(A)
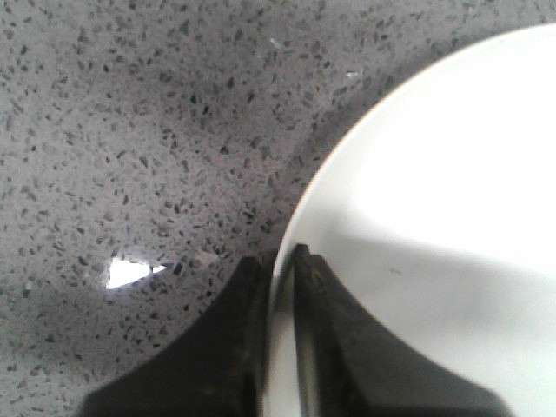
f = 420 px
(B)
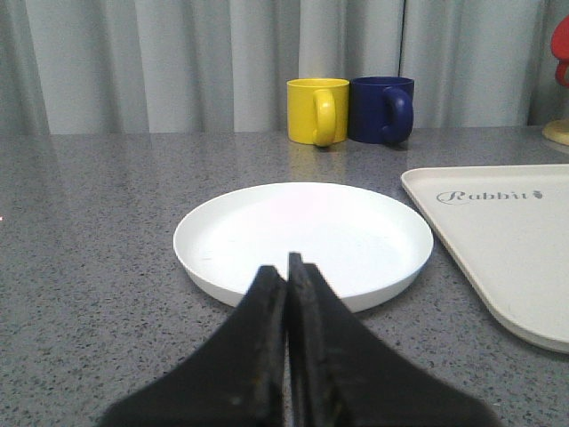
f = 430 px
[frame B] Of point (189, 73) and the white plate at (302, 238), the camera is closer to the white plate at (302, 238).
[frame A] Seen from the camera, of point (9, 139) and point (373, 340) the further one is point (9, 139).
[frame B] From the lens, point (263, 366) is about 71 millimetres away.
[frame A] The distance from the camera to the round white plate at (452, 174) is 132 millimetres.
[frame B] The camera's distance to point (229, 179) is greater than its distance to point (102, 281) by 191 millimetres.
